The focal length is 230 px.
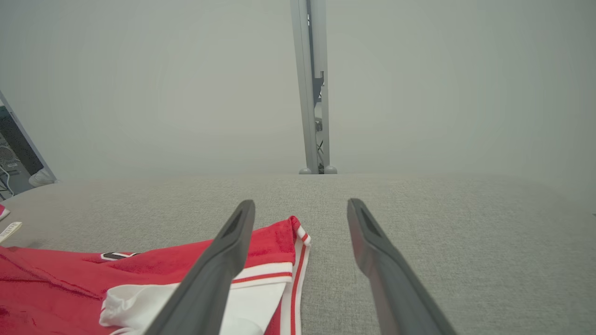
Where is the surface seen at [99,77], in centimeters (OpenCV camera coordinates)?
(-56.6, -31.1, 63.8)

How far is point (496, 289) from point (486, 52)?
556 millimetres

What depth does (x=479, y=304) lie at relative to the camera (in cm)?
17.5

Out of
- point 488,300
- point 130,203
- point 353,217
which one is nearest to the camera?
point 353,217

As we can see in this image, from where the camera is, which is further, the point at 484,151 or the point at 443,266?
the point at 484,151

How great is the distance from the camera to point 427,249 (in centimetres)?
22.5

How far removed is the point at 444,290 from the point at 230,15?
2.151 feet

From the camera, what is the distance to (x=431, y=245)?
0.750 feet

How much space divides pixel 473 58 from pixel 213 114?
25.99 inches

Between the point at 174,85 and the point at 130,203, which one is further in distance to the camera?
the point at 174,85

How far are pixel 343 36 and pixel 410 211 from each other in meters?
0.45

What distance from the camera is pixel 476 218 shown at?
0.26 m

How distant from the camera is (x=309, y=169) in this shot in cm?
71.2

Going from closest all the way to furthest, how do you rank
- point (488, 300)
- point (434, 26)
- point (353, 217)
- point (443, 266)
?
point (353, 217)
point (488, 300)
point (443, 266)
point (434, 26)

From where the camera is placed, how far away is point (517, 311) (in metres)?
0.17

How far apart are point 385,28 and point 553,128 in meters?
0.49

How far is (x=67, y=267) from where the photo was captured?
20.7 centimetres

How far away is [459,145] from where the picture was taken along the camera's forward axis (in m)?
0.60

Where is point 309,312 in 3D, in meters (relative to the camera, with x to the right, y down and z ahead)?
(0.010, 0.099, 0.178)

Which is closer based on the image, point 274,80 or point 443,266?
point 443,266

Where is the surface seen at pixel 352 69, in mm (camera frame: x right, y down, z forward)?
(134, -286, 556)

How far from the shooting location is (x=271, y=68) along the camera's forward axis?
1.890 ft

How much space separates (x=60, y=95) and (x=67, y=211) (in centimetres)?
57.7
